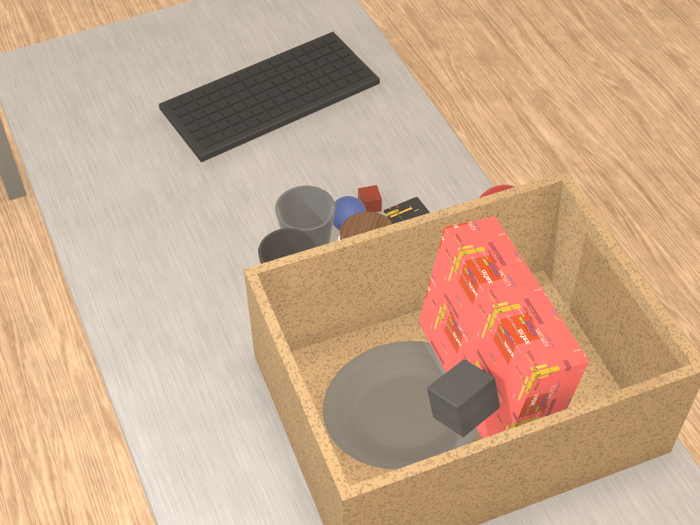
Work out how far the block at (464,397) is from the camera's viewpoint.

4 feet

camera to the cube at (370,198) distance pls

5 feet

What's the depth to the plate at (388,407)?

4 feet

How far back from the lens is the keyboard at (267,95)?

5 feet

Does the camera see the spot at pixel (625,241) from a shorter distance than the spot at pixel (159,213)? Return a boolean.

false

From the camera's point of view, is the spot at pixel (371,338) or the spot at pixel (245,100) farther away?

the spot at pixel (245,100)

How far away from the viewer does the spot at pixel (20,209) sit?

8 feet

